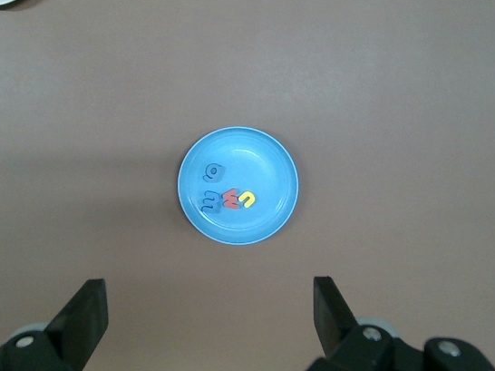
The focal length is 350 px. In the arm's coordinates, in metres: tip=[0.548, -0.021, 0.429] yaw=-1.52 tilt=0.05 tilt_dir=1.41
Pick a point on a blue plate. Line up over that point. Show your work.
Blue plate: pixel (237, 180)
Where the gripper would land: (237, 163)
Error right in the image ≈ 0.000 m
Error up in the image ≈ -0.028 m
Image right, in the arm's axes = (cos(yaw), sin(yaw)) = (cos(-1.52), sin(-1.52)) = (0.051, -0.999)
Image up, in the arm's axes = (-sin(yaw), cos(yaw)) = (0.999, 0.051)
Move = error right × image right + error up × image up = 0.000 × (0.051, -0.999) + (-0.028) × (0.999, 0.051) = (-0.028, -0.001) m
New position = tip + move = (0.548, -0.021) + (-0.028, -0.001) = (0.520, -0.022) m
Distance to move = √((-0.028)² + (-0.001)²) = 0.028 m
Lined up before the move (within 0.02 m)? 0.028 ≥ 0.02, so no
